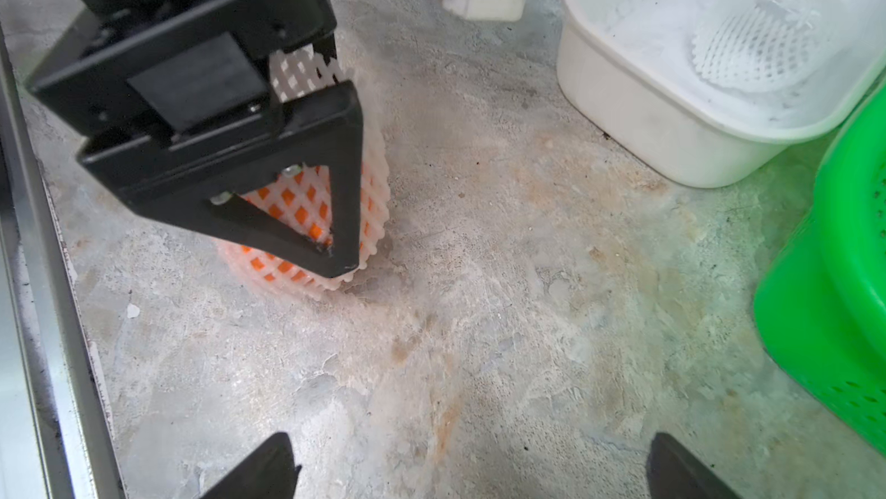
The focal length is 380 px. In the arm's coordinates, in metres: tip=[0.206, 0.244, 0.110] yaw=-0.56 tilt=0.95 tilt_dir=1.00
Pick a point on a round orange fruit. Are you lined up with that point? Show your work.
Round orange fruit: pixel (291, 213)
Where the gripper would land if lowered vertically: (461, 450)
Offset right in the picture ≈ -0.070 m
Offset up in the picture ≈ 0.076 m
Picture right, in the arm's axes = (cos(yaw), sin(yaw)) = (cos(-0.56), sin(-0.56)) = (0.847, -0.531)
Picture up, in the arm's axes = (-sin(yaw), cos(yaw)) = (0.531, 0.847)
Move = offset right · picture right + offset up · picture up = -0.070 · (0.847, -0.531) + 0.076 · (0.531, 0.847) = (-0.019, 0.102) m
Goal = tip + move = (0.206, 0.244) + (-0.019, 0.102) = (0.187, 0.346) m
Distance to move = √((-0.019)² + 0.102²) = 0.104 m
Lined up (within 0.02 m)? 0.104 ≥ 0.02, so no
